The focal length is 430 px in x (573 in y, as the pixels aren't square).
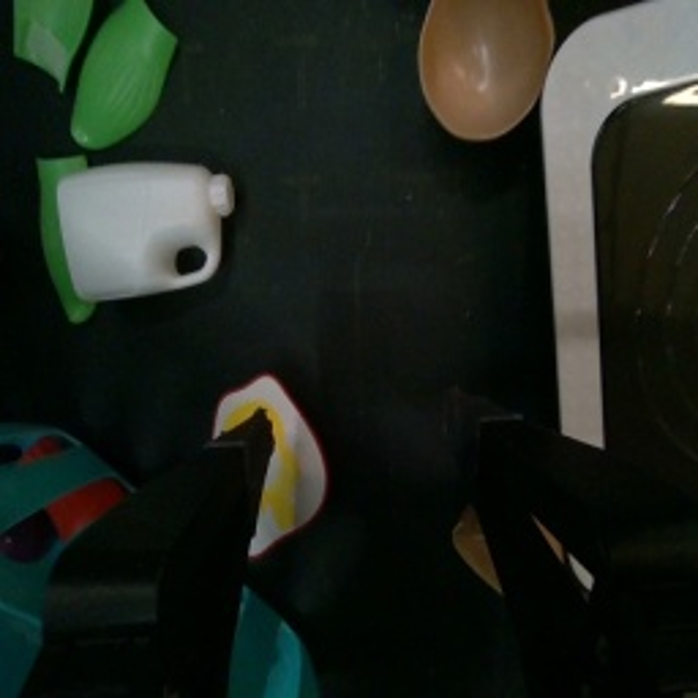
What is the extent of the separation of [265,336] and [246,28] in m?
0.098

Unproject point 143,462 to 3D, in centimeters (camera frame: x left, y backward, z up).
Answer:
(10.2, -21.0, -4.1)

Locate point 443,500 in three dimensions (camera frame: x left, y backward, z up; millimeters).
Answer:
(-42, -194, -50)

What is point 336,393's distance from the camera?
0.193 m

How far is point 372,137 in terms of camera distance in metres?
0.178

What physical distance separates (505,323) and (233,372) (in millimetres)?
122

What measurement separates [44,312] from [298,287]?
128 millimetres

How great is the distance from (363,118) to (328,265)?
0.048 metres

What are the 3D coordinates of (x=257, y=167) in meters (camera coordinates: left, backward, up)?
(0.040, -0.185, 0.060)

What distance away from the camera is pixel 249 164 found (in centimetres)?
18.6

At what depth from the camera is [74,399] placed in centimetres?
21.1

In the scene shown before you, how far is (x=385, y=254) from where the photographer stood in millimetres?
183

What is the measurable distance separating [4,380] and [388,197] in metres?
0.204

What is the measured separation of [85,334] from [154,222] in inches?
2.71

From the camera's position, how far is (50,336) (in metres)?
0.209

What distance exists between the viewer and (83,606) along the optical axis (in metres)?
0.069

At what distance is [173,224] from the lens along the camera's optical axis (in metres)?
0.172

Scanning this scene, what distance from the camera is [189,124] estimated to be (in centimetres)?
18.6
